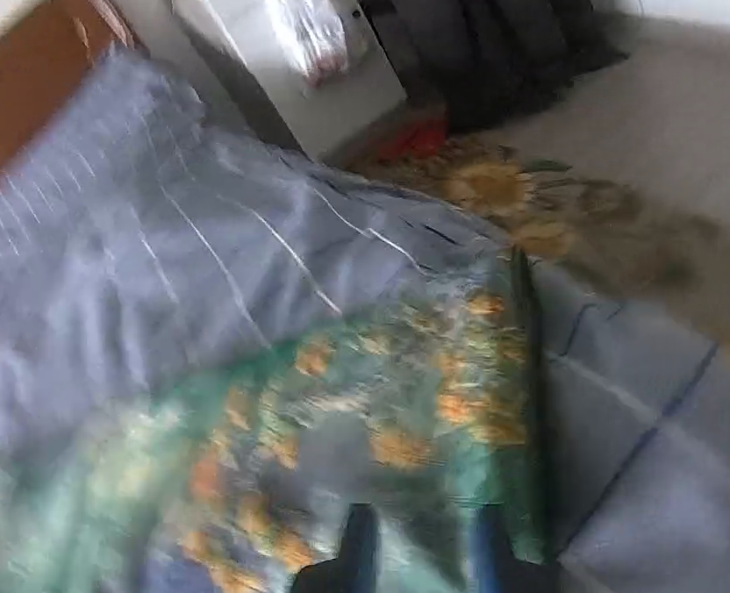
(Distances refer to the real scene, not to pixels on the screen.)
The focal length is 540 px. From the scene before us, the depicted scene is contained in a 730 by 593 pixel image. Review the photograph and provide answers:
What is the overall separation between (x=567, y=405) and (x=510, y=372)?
26mm

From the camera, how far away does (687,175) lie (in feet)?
3.45

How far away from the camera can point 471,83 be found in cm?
162.9

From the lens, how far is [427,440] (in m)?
0.17

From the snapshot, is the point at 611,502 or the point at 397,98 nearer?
the point at 611,502

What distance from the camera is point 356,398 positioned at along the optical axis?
7.98 inches

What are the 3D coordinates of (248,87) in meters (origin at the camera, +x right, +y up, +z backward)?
(-0.424, 0.758, -1.808)

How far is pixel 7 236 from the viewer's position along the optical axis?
1.31 meters

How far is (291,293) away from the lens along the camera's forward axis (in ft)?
1.10

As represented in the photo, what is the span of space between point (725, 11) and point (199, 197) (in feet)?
5.82

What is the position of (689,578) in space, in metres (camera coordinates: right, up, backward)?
(0.093, -0.079, -0.119)

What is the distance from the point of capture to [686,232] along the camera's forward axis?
0.95 meters

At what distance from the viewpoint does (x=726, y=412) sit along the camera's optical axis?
0.14 m

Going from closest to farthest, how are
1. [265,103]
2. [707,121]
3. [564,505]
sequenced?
[564,505]
[707,121]
[265,103]

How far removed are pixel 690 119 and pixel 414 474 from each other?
1428mm

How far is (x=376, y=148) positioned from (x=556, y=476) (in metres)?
1.72

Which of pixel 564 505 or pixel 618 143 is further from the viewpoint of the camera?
pixel 618 143

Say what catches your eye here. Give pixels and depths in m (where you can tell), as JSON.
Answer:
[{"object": "flowered rug", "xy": [588, 217]}, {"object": "outstretched sleeve", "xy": [412, 411], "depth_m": 0.186}]
